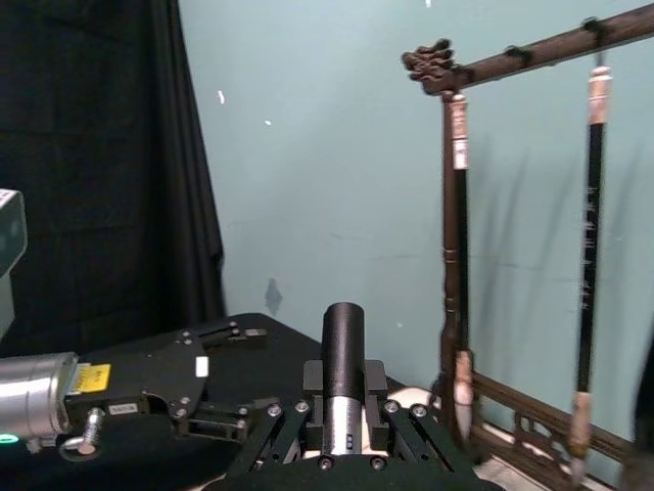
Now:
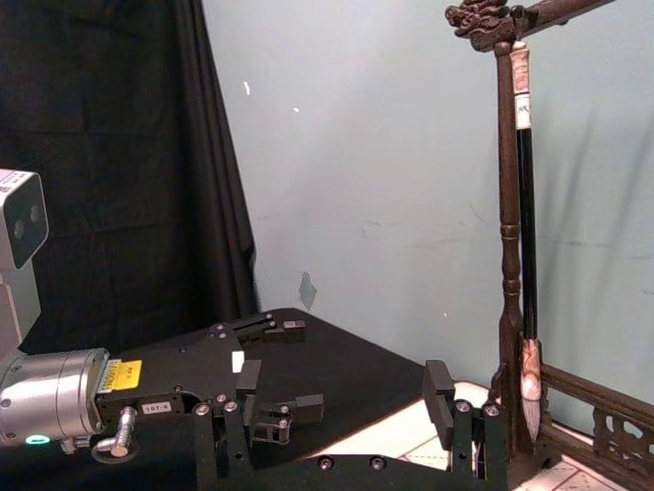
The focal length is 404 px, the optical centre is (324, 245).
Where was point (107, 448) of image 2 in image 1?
[75, 446]
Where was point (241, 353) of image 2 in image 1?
[205, 358]
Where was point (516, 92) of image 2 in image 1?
[454, 137]
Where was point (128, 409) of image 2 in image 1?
[95, 410]
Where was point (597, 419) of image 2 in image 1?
[516, 421]
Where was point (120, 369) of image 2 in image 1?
[89, 373]
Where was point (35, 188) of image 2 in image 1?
[17, 205]
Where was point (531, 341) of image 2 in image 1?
[464, 352]
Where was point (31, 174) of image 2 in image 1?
[13, 192]
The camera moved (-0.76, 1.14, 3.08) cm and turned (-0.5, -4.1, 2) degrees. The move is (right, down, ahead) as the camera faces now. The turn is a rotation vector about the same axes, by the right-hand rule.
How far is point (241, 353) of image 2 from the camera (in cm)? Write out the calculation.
In image 1: (205, 358)
Lens distortion: small
Corrected for the turn = (205, 358) rotated by (0.5, 4.1, -2) degrees = (240, 356)
Shift in y = 356 - 353 = 3 px, too small to triangulate
Estimated depth ≈ 29.6 cm
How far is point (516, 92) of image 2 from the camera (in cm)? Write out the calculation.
In image 1: (454, 137)
Lens distortion: small
Corrected for the turn = (454, 137) rotated by (0.5, 4.1, -2) degrees = (483, 125)
Shift in x = 483 - 516 = -33 px
Pixels from centre = 483 - 324 = 159 px
Depth = (focal length * move right - pixels from centre * move ahead) / shift = (404 * (-0.76) - 159 * 3.08) / (-33) = (-307.04 - 489.72) / (-33) = -796.76 / (-33) = 24.1 cm
